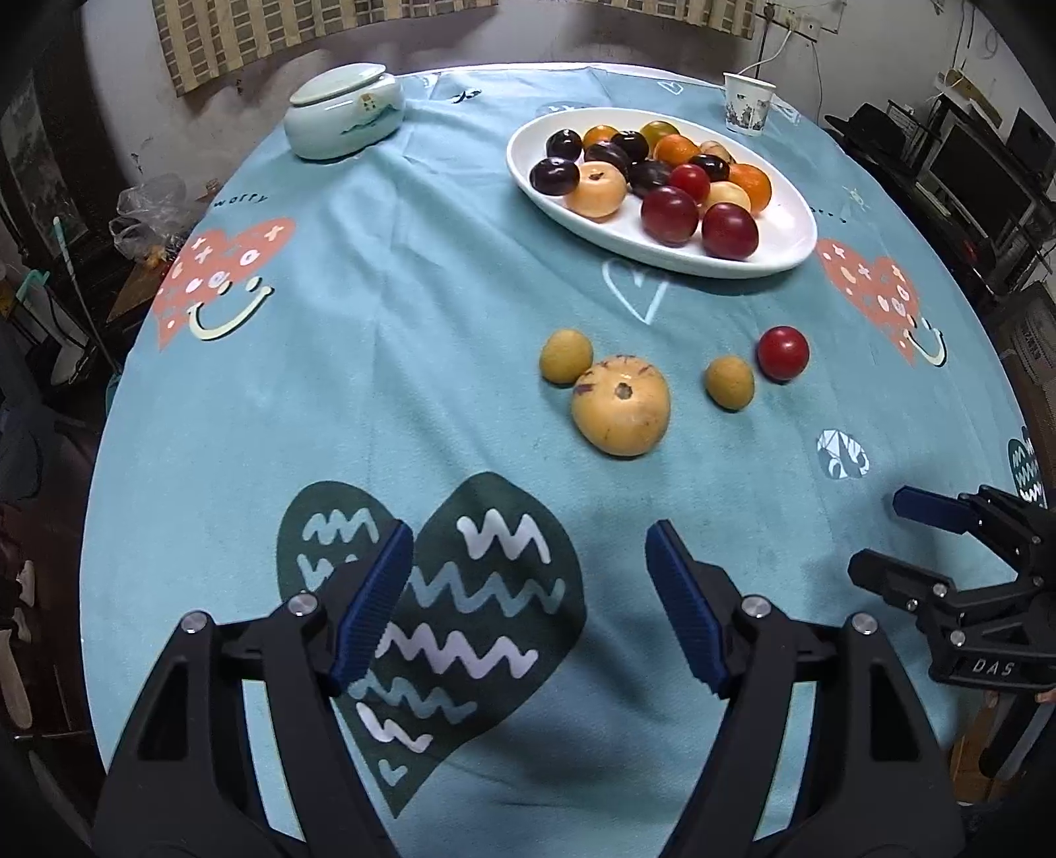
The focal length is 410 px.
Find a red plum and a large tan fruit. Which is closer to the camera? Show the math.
Red plum: pixel (783, 352), depth: about 19.0 cm
Large tan fruit: pixel (620, 413), depth: about 16.5 cm
Comparison: 16.5 < 19.0
Closer: large tan fruit
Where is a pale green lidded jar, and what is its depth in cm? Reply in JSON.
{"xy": [344, 111], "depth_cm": 27.5}
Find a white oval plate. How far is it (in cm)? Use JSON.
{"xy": [785, 247], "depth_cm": 24.3}
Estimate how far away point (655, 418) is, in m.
0.16
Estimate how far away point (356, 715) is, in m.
0.13
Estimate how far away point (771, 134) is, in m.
0.38
